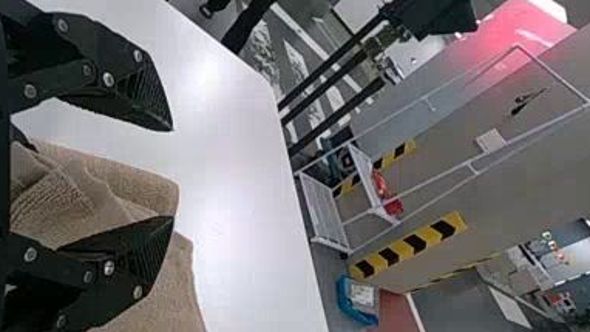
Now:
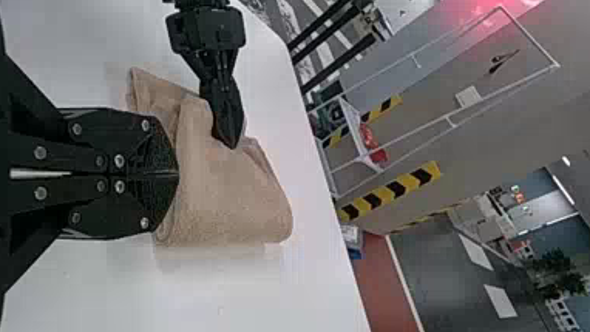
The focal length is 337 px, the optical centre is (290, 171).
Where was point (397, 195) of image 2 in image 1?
[417, 250]
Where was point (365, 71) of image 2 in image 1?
[377, 115]
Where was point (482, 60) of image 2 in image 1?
[503, 101]
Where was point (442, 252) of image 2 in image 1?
[471, 309]
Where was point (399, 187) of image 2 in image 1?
[418, 241]
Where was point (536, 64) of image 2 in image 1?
[566, 104]
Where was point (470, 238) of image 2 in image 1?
[502, 291]
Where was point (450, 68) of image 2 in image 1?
[467, 111]
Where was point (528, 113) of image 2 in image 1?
[563, 158]
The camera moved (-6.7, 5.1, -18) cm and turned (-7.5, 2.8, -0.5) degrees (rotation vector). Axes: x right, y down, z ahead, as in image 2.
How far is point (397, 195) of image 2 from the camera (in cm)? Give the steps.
Match in image 1: (417, 250)
Lens distortion: small
Without the rotation = (417, 250) rotated by (7.5, -2.8, 0.5) degrees = (396, 205)
Parallax in y = 205 - 195 = 10 px
Pixels from centre = 205 - 171 = 34 px
Depth = (focal length × move down - pixels from centre × move ahead) / parallax = (337 × 5.1 - 34 × (-18)) / 10 = (1718.7 - (-612)) / 10 = 2330.7 / 10 = 233.1 cm
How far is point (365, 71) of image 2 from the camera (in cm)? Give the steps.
Match in image 1: (377, 115)
Lens distortion: small
Without the rotation = (377, 115) rotated by (7.5, -2.8, 0.5) degrees = (363, 70)
Parallax in x = 363 - 365 = -2 px, too small to triangulate
Depth by eye ≈ 281.6 cm
